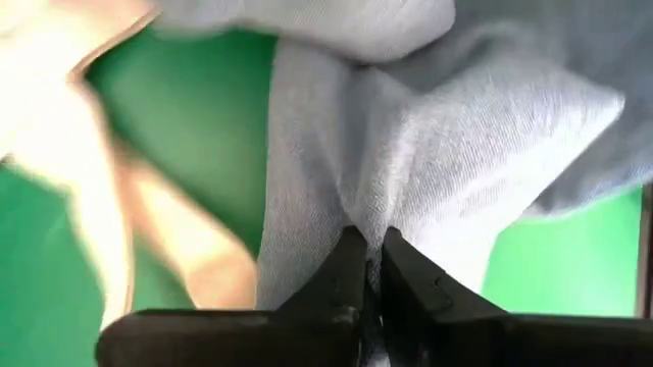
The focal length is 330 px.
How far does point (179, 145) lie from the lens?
0.149 m

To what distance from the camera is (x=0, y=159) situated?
0.437 ft

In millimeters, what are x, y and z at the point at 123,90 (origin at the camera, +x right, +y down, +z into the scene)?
(-90, -43, 144)

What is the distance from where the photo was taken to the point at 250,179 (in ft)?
0.507

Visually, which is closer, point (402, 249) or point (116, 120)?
point (402, 249)

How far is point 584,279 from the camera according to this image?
0.192 metres

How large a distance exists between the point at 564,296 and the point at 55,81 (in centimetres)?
27.6

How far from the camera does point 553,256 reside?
0.616ft

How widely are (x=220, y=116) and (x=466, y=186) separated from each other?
0.358ft

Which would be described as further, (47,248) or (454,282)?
(47,248)

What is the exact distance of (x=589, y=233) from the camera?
19.1 centimetres

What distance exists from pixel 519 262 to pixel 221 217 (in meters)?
0.162

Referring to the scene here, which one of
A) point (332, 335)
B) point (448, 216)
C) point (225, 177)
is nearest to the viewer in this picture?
point (332, 335)

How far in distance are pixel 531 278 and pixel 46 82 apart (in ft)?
0.828

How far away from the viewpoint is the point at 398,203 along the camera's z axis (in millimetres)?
107

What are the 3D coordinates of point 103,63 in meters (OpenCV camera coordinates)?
(-0.098, -0.054, 0.142)

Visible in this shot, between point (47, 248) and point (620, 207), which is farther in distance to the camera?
point (620, 207)

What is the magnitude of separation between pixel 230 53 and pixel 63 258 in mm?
116

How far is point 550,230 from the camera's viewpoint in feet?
0.612

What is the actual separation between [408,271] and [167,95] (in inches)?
5.16

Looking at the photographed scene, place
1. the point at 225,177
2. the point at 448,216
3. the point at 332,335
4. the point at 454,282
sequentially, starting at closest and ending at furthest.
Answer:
the point at 332,335 → the point at 454,282 → the point at 448,216 → the point at 225,177

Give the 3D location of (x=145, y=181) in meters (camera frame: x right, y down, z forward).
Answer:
(-0.081, -0.002, 0.145)

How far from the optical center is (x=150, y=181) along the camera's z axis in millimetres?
145
